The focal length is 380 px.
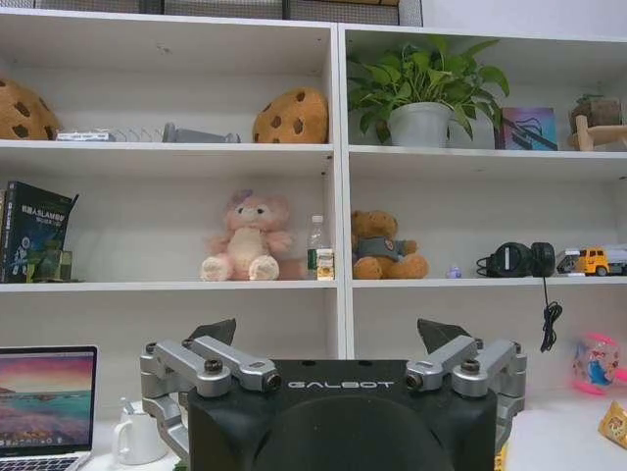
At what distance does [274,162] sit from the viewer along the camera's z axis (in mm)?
1054

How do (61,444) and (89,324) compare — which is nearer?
(61,444)

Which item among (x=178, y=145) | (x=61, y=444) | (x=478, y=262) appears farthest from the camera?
(x=478, y=262)

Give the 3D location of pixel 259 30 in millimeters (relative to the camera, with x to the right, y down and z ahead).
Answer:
(-133, -560, 1023)

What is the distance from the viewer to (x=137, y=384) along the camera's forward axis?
106.6 centimetres

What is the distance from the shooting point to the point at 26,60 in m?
1.133

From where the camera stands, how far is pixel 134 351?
109.2cm

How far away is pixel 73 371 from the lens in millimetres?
767

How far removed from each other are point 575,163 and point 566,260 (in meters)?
0.282

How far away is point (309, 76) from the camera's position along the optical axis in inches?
49.04

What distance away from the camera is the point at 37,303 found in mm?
1093

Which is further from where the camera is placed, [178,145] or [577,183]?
[577,183]

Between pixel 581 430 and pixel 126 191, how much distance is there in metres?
1.337

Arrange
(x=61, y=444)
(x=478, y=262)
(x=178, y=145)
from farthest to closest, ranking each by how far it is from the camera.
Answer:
1. (x=478, y=262)
2. (x=178, y=145)
3. (x=61, y=444)

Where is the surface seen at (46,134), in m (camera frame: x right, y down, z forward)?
(-0.752, -0.299, 1.089)

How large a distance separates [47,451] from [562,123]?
169.6 cm

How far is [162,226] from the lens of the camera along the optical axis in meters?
1.151

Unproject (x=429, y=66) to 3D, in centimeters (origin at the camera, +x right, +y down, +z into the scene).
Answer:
(31.5, -44.9, 98.8)

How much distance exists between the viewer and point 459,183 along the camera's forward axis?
1256mm

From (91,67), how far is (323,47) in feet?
2.356

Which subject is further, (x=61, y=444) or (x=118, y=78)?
(x=118, y=78)

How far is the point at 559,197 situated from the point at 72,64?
5.322ft

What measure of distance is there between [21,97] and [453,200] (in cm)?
128.3
